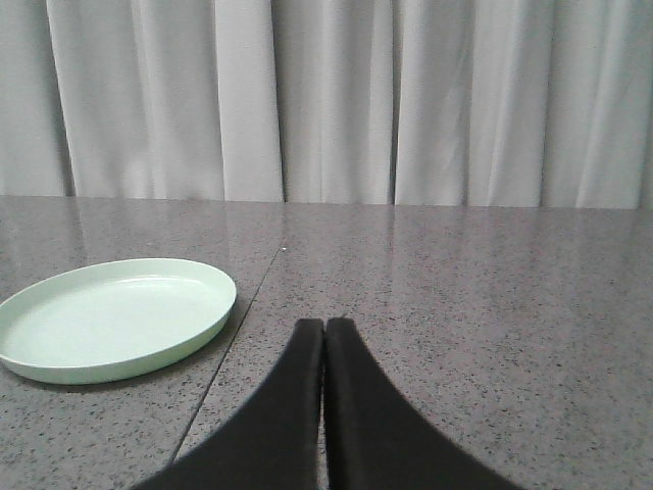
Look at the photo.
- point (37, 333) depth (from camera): 393 mm
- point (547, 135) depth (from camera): 745 mm
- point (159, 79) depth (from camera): 788 mm
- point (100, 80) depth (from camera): 793 mm
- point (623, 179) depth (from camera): 746 mm
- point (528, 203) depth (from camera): 774 mm
